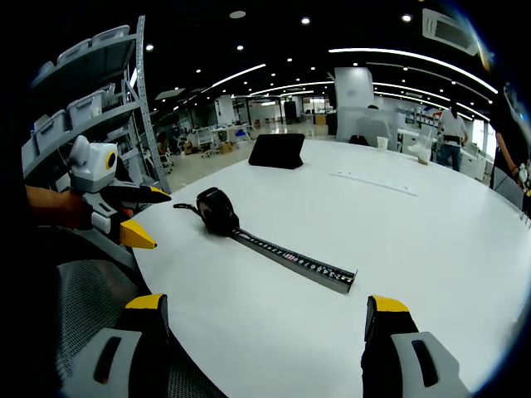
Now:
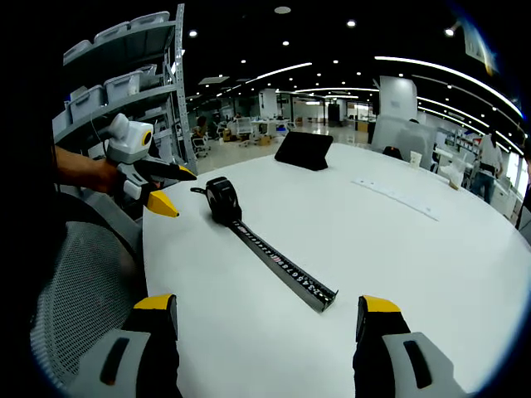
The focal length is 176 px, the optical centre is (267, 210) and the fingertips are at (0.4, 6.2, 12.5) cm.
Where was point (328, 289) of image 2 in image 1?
[347, 271]
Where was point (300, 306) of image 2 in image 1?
[323, 292]
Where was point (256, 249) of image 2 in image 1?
[266, 253]
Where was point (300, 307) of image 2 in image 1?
[323, 293]
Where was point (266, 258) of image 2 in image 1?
[279, 258]
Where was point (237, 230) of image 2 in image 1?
[240, 237]
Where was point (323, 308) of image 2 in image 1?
[349, 289]
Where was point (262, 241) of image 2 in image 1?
[269, 244]
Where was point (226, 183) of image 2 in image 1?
[220, 193]
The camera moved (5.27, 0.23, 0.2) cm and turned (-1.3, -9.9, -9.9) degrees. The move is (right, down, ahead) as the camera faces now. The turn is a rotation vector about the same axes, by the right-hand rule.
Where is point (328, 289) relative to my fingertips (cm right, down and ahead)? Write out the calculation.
Match in image 1: (347, 271)
Lens distortion: significant, but it mostly cancels in the depth
Without the rotation = (347, 271) rotated by (1.3, 9.9, 9.9) degrees = (373, 289)
Disparity in x = 373 − 328 = 45 px
Pixels from centre = 373 − 267 = 106 px
Depth = (focal length × move right − pixels from centre × move ahead) / disparity = (176 × 5.27 − 106 × 0.2) / 45 = (927.52 − 21.2) / 45 = 906.32 / 45 = 20.1 cm
Right of the camera ≈ 7.8 cm
Down from the camera ≈ 10.1 cm
Offset = (right, down, depth) − fingertips = (7.8, 10.1, 20.1) − (0.4, 6.2, 12.5) = (7.4, 3.9, 7.6) cm
Between the fingers? no
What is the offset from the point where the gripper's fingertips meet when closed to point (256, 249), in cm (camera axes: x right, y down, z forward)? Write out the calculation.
Match in image 1: (266, 253)
Lens distortion: small
Without the rotation = (266, 253) rotated by (1.3, 9.9, 9.9) degrees = (289, 251)
Disparity in x = 289 − 256 = 33 px
Pixels from centre = 289 − 267 = 22 px
Depth = (focal length × move right − pixels from centre × move ahead) / disparity = (176 × 5.27 − 22 × 0.2) / 33 = (927.52 − 4.4) / 33 = 923.12 / 33 = 28.0 cm
Right of the camera ≈ -1.8 cm
Down from the camera ≈ 6.4 cm
Offset = (right, down, depth) − fingertips = (-1.8, 6.4, 28.0) − (0.4, 6.2, 12.5) = (-2.2, 0.2, 15.5) cm
Between the fingers? no
